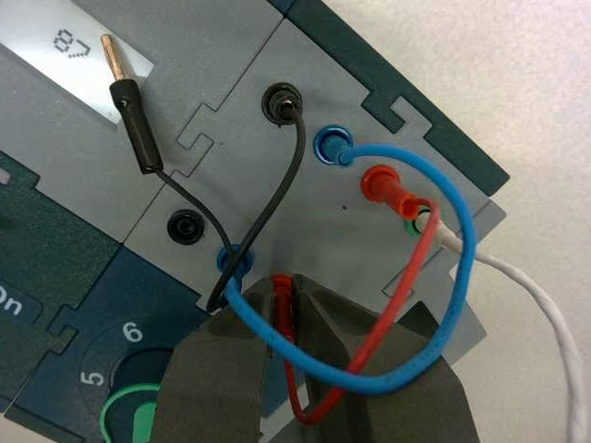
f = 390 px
From this vantage point, how far off is the display @ (69, 41) (centimeters)?
12.0
How far would I have to move to get from the black plug @ (138, 125) to the display @ (69, 41) in a straight line (centimeters)?
3.4
Can you tell how far the red socket @ (378, 183) is from the camera (centimeters)?
14.2
The spot at pixel (102, 329) vs the black plug @ (138, 125), which is nearer the lens?
black plug @ (138, 125)
Let me know the depth of the spot at pixel (77, 406). Report lengths in centimeters.
17.1
I need to know: is the spot at pixel (96, 309) over 9 centimetres from the camera? Answer yes or no.
yes
